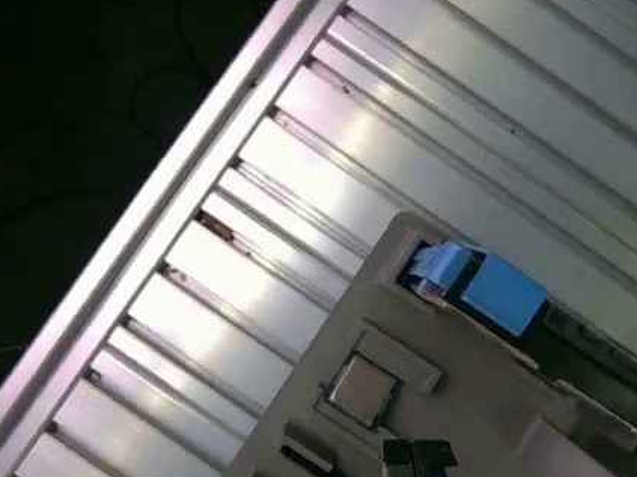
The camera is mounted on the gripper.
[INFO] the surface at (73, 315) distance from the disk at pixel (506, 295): 28.1 cm
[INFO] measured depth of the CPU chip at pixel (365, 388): 35.6 cm
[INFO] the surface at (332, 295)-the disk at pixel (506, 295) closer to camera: the disk at pixel (506, 295)
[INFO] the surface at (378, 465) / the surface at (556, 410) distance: 11.5 cm
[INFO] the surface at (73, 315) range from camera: 38.5 cm
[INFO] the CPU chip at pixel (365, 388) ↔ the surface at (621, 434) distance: 15.0 cm
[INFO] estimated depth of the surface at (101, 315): 38.4 cm
